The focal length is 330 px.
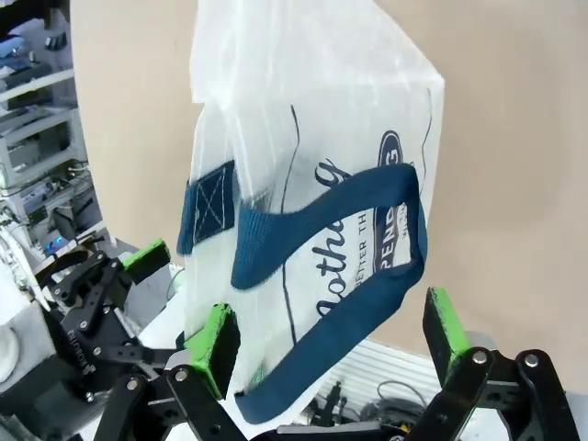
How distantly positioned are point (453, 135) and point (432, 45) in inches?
3.85

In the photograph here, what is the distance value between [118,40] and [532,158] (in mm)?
651

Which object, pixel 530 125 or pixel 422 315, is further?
pixel 422 315

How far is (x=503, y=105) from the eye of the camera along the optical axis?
10.78 inches

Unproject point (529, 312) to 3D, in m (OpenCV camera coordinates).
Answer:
(0.312, 0.108, 0.346)

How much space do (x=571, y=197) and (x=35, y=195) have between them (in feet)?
8.419

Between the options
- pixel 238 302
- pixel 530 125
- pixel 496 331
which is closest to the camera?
pixel 238 302

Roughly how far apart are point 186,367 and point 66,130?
2319mm

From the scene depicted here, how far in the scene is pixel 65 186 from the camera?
6.592 feet

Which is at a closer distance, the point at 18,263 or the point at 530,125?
the point at 530,125

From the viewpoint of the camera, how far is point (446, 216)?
1.173 feet

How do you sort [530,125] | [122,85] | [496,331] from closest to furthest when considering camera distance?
[530,125]
[496,331]
[122,85]

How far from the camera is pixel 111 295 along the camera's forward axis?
0.672ft

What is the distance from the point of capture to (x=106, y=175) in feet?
2.163

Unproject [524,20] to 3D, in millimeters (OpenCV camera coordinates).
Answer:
(231, -205, 221)

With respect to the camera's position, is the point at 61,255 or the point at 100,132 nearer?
the point at 100,132

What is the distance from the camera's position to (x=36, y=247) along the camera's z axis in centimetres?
198.4

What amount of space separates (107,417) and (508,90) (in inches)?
15.11

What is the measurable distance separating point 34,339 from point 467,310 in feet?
1.484

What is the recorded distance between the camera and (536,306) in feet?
1.109

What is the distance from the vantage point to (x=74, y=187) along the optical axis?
197.1cm

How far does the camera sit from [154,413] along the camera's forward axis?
0.090 metres

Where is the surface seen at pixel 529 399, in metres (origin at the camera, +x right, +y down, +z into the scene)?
(0.073, 0.051, 0.073)
